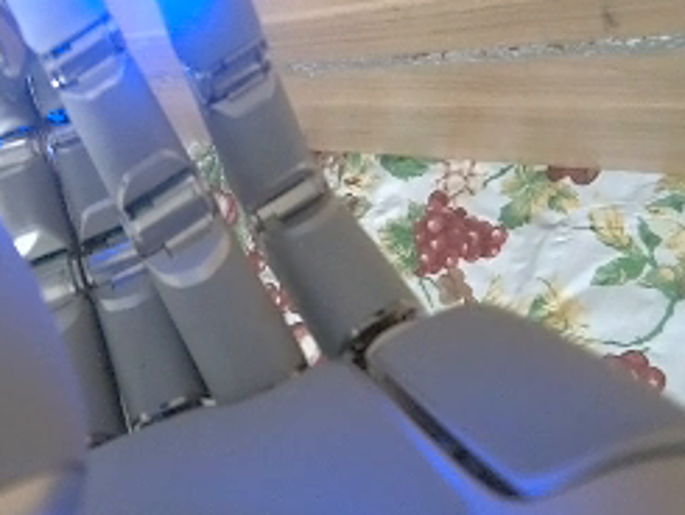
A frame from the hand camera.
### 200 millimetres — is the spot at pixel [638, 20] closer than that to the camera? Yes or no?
No

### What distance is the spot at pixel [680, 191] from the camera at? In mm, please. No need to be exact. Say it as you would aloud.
Six hundred eighteen millimetres

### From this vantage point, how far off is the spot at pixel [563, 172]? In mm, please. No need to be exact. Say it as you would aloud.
Six hundred sixty-seven millimetres

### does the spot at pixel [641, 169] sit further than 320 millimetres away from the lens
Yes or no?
Yes

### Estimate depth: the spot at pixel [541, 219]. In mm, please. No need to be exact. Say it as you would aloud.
Six hundred seventy millimetres

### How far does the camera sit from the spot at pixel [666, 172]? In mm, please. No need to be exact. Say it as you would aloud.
Six hundred eighteen millimetres

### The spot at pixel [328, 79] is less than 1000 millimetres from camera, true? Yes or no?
Yes

